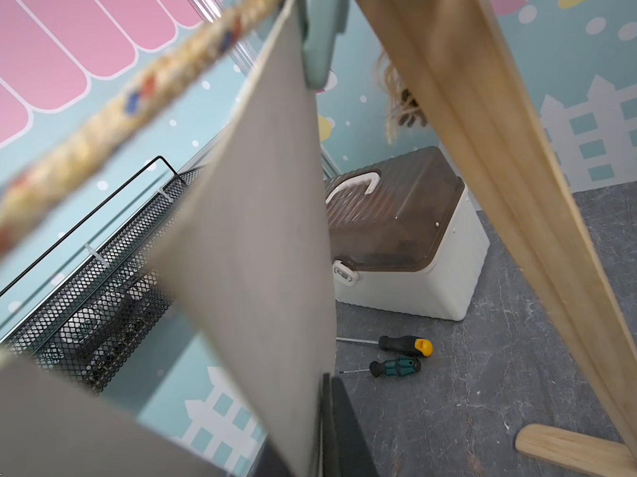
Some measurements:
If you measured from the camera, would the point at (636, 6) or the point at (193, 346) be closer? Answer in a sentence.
It's the point at (636, 6).
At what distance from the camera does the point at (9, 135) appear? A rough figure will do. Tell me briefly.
Estimated at 45 cm.
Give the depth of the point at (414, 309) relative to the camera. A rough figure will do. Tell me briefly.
56 cm, roughly.
